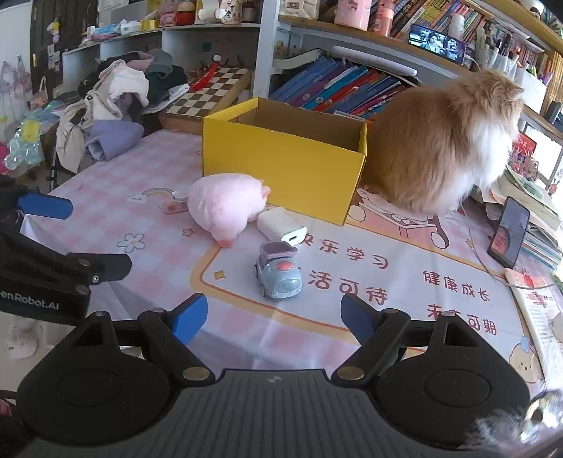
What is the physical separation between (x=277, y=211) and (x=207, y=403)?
30.6cm

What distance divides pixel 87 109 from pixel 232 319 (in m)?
0.671

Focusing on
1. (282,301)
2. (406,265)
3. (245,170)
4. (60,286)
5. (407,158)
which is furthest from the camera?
(407,158)

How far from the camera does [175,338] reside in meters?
0.071

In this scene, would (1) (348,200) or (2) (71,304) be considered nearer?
(2) (71,304)

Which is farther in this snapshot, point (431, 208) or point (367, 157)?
point (367, 157)

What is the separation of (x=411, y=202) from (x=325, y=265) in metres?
0.246

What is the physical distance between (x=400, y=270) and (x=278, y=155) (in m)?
0.228

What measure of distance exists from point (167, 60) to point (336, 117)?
21.91 inches

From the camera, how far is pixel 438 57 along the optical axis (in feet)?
1.433

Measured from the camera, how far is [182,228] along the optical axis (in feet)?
1.104

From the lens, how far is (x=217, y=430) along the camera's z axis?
0.038 metres

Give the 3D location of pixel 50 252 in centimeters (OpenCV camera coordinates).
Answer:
(-11.1, 0.9, 9.6)

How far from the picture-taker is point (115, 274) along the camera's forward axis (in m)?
0.140

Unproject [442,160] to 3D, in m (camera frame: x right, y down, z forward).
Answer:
(0.301, -0.132, 0.383)

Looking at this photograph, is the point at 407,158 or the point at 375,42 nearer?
the point at 407,158

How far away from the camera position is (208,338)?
23.0 cm

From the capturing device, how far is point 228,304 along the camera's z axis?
0.258 meters

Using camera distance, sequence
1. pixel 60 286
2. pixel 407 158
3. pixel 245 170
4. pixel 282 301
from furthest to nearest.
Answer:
pixel 407 158, pixel 245 170, pixel 282 301, pixel 60 286

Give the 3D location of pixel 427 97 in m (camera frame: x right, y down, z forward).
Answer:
(0.288, -0.257, 0.381)

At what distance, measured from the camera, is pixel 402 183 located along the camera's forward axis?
434 millimetres

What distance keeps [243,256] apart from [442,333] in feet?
0.855

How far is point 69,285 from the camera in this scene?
0.290 ft
